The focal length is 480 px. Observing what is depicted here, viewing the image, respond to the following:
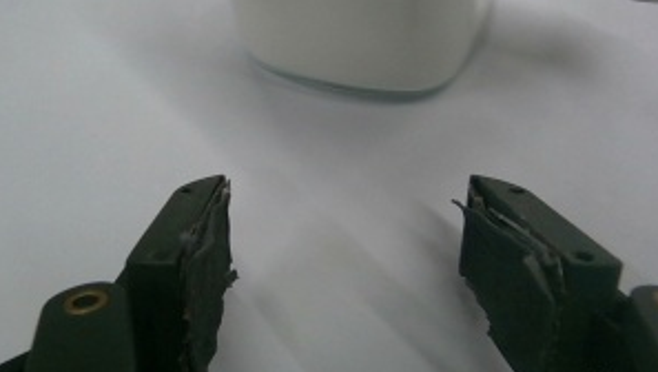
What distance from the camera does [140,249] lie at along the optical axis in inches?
2.75

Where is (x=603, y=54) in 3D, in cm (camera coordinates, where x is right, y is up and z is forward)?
(7.7, 3.7, 13.9)

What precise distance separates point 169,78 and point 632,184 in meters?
0.134

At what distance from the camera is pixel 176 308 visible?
0.221ft

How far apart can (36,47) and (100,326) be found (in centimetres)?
15.0

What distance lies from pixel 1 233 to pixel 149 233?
0.086m

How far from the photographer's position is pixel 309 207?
0.125 m

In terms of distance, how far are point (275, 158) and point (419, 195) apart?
40 mm

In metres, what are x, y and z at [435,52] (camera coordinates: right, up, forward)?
(0.027, 0.035, 0.125)

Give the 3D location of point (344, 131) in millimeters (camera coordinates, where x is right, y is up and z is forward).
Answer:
(4, 15, 135)

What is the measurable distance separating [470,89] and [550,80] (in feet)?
0.071

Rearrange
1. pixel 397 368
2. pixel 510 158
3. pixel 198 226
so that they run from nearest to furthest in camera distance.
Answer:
pixel 198 226, pixel 397 368, pixel 510 158

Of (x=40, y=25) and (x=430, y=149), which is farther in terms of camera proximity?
(x=40, y=25)

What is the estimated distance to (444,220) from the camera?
0.390 ft

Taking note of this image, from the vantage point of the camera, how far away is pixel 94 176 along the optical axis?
137 mm

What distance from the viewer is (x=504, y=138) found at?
0.421 ft

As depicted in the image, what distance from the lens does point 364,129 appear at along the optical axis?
0.443 feet

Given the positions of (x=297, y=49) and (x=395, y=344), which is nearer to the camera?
(x=395, y=344)

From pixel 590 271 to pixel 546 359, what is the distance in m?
0.014

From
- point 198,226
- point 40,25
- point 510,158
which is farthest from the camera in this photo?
point 40,25

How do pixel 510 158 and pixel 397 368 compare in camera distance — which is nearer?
pixel 397 368

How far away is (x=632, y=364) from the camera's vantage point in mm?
62

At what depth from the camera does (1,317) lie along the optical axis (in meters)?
0.118
